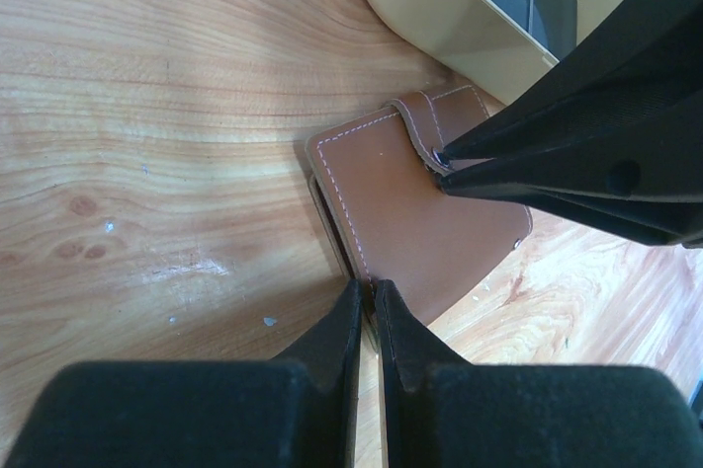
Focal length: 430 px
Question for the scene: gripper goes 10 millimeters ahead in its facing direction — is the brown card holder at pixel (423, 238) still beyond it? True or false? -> true
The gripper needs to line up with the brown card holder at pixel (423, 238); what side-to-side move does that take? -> right 19 millimeters
